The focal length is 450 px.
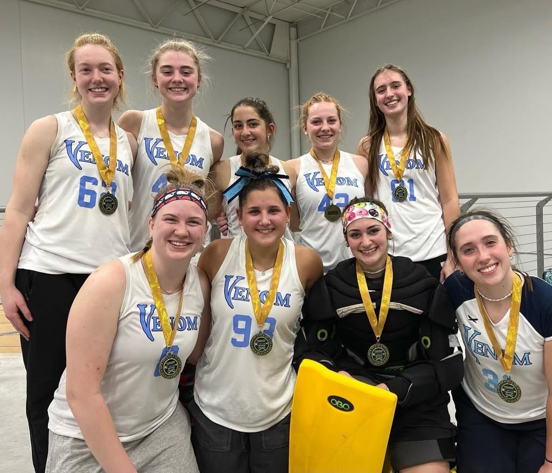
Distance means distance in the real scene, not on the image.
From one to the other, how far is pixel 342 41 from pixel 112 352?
10.5 metres

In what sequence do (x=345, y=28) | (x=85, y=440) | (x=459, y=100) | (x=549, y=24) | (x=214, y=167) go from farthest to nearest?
(x=345, y=28) → (x=459, y=100) → (x=549, y=24) → (x=214, y=167) → (x=85, y=440)

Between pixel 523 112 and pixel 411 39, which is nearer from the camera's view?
pixel 523 112

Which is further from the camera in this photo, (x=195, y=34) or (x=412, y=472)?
(x=195, y=34)

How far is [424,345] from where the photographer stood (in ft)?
6.40

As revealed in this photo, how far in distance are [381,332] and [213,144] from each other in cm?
137

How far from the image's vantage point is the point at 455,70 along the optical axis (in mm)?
8508

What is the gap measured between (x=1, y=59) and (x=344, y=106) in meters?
6.90

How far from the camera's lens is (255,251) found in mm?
2045

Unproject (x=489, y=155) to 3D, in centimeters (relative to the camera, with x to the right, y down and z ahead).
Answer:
(389, -148, 813)

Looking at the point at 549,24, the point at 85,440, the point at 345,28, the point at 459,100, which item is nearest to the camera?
the point at 85,440

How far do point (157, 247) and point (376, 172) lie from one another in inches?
54.8

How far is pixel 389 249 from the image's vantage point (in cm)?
251

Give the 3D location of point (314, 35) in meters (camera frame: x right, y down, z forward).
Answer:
(0.95, -4.99, 11.15)

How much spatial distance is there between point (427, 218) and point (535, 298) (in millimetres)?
776

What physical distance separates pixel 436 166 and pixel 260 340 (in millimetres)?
1477

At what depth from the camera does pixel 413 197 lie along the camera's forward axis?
2.50 metres

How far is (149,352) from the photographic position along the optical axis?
64.6 inches

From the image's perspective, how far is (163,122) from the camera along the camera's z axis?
93.6 inches

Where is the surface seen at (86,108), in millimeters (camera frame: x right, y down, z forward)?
(-872, -587, 2059)

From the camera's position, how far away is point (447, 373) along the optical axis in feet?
6.14

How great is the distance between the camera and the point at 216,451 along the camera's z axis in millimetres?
1865

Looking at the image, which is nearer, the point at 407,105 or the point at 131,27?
the point at 407,105
